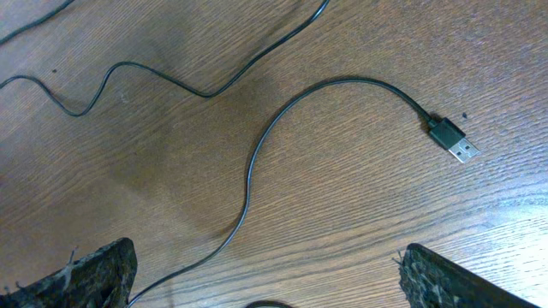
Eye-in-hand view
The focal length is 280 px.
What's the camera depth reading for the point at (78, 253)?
Maybe 0.321 meters.
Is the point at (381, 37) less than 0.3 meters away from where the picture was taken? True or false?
True.
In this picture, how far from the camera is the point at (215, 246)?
The depth is 0.255 meters.
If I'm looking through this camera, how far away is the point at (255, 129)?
Its depth is about 0.231 meters.
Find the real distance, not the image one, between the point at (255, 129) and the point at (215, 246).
0.115 meters
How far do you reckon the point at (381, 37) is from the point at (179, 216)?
0.229 meters or so.
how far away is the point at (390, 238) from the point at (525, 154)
0.099 meters
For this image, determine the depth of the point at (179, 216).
Estimated at 0.266 meters.
